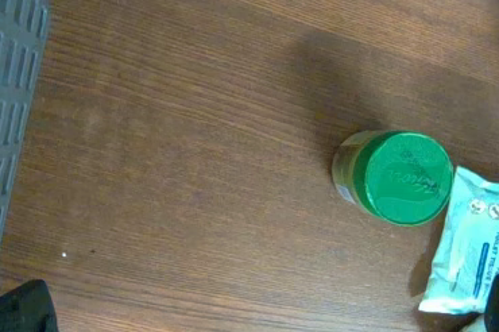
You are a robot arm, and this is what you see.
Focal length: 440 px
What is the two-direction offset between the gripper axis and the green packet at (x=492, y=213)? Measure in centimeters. To line the gripper up with the green packet at (x=492, y=213) in its own frame, it should move 18.9 cm to the right and 14.5 cm down.
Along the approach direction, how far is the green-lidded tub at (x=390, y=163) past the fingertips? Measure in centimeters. About 19.3 cm, forward only.
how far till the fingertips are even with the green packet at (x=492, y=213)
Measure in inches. Close to 9.5 in.
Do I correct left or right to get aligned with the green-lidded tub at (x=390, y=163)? For the green-lidded tub at (x=390, y=163), it's right.
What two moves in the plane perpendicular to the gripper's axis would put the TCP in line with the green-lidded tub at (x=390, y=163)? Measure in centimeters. The alignment correction needed for the green-lidded tub at (x=390, y=163) in the gripper frame is 8.0 cm to the right and 7.0 cm down.
